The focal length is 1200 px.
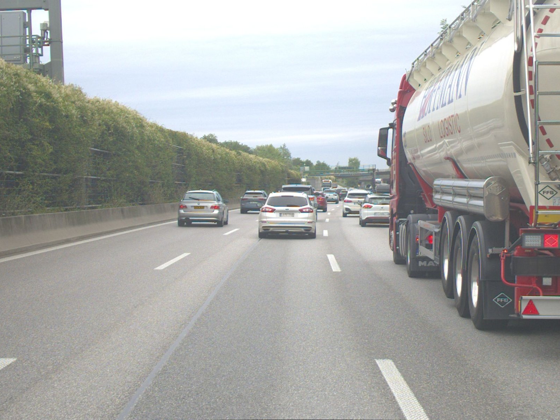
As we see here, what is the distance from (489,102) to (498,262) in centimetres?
171

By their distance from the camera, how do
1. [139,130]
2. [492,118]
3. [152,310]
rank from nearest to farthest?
[492,118] → [152,310] → [139,130]

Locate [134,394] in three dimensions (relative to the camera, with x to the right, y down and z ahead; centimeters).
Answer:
(-108, 136, 888)

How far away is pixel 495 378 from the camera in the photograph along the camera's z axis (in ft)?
32.6

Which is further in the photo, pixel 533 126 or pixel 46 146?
pixel 46 146

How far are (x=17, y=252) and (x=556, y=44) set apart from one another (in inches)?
751

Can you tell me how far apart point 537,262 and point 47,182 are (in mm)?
23937

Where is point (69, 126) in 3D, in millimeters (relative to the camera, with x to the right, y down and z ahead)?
(-6266, -2456, 35721)

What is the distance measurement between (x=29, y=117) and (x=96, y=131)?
8.10 meters

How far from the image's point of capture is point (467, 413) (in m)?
8.31

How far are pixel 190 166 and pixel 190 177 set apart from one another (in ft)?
3.06

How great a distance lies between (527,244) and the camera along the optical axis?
11605 mm

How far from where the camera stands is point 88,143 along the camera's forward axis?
39.2 meters

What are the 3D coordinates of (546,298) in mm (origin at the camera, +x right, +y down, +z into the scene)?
(2223, 735, 9993)

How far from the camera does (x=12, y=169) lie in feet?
97.6

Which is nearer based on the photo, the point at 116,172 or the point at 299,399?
the point at 299,399

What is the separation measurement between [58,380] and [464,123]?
7.16 meters

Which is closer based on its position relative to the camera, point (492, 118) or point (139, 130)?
point (492, 118)

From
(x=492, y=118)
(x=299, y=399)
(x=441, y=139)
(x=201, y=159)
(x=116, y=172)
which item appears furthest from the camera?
(x=201, y=159)

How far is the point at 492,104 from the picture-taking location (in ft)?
41.0

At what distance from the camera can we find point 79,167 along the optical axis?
3771 cm

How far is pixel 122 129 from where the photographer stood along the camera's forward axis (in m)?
44.4

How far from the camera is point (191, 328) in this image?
1332cm
